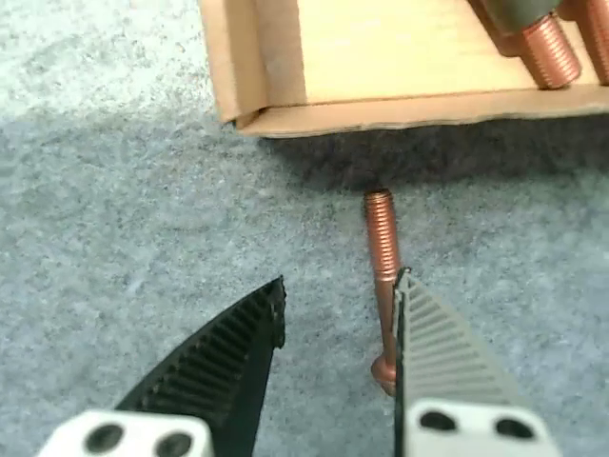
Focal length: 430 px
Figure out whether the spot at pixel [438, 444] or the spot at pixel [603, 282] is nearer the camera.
spot at pixel [438, 444]
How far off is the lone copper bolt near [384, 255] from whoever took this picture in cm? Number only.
15.5
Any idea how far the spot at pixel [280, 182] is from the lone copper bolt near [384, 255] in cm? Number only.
4.6
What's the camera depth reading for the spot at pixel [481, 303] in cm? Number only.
16.8
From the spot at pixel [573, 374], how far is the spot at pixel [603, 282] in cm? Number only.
4.1
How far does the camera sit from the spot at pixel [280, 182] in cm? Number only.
15.5
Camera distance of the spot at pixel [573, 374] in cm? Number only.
17.7
